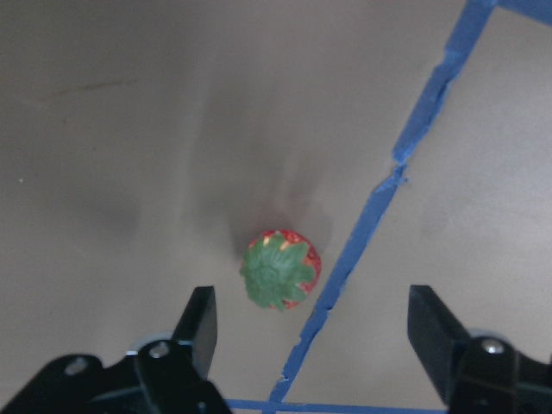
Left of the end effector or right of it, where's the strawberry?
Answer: left
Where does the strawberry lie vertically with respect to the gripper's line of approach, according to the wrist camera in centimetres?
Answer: 1.8 up
